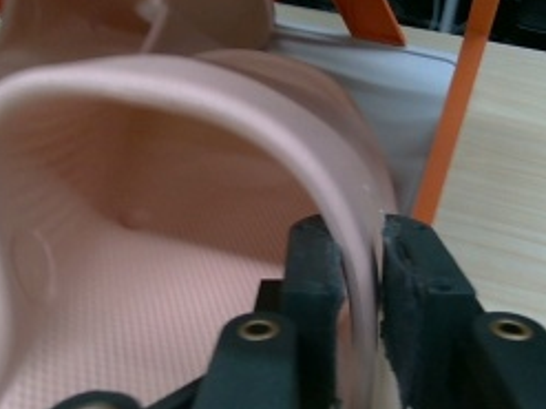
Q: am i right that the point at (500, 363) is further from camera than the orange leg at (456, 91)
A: No.
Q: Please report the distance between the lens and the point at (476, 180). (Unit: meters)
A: 0.229 m.
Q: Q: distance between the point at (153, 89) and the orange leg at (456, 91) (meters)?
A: 0.095 m.
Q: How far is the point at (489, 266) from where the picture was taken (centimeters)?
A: 18.5 cm.
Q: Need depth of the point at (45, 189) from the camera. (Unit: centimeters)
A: 13.9 cm.
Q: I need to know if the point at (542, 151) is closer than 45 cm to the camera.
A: Yes.
